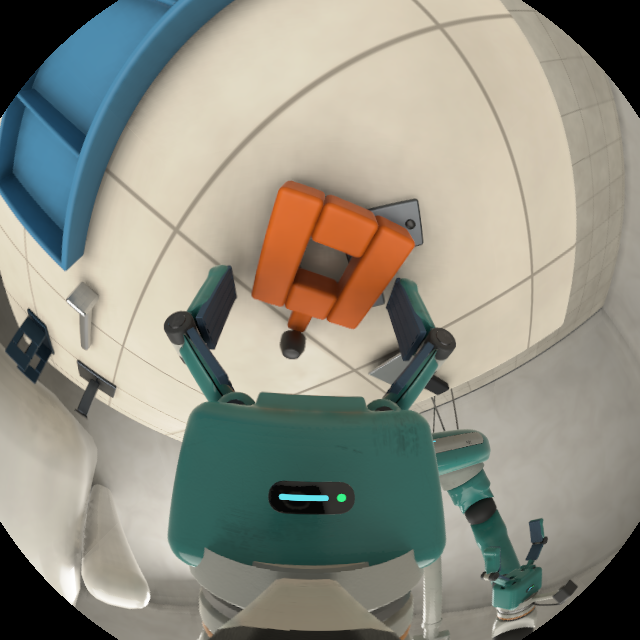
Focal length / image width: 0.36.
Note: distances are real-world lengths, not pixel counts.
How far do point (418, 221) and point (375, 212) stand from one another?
0.087 feet

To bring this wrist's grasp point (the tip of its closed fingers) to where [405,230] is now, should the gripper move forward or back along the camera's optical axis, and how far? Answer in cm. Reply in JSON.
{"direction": "back", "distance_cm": 2.5}

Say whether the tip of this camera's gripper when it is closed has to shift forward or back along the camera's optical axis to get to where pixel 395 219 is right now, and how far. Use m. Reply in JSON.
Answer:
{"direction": "back", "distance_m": 0.020}

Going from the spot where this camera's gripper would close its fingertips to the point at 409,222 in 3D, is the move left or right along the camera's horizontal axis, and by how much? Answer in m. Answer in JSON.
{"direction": "right", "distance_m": 0.054}

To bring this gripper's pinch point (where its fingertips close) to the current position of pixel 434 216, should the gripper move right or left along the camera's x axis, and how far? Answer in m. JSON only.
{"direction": "right", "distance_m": 0.073}

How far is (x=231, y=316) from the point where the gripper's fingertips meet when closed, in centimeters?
7.9

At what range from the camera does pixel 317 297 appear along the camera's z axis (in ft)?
0.432

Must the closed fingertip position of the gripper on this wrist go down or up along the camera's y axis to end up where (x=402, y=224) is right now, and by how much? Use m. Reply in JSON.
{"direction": "up", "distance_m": 0.034}

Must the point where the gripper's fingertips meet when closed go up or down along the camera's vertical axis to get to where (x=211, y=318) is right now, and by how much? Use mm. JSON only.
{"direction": "down", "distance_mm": 20}

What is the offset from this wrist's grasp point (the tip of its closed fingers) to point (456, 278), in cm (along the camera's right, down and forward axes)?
(10.5, -1.0, 1.1)

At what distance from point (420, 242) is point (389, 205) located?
0.031m

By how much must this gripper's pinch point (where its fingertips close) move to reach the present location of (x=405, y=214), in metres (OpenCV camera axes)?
(0.052, -0.038, -0.023)

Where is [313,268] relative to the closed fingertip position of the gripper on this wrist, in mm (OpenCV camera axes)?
(0, -12, 9)

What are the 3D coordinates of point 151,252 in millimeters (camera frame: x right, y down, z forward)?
(-122, -49, 128)

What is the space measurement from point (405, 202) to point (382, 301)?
0.072 meters

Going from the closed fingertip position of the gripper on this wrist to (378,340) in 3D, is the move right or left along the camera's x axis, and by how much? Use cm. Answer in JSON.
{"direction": "right", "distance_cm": 5.5}

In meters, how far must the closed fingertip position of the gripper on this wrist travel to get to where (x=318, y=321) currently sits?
0.048

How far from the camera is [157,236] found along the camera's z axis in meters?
0.120

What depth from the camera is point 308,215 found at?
0.096 meters

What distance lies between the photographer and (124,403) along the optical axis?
0.369m
